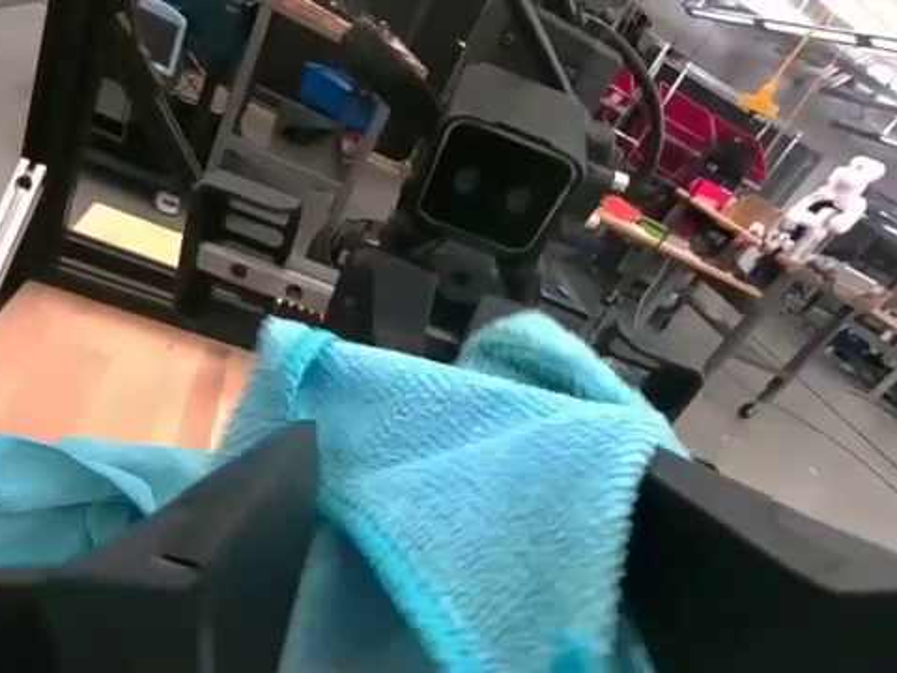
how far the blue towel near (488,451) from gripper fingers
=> About 0.6 inches.
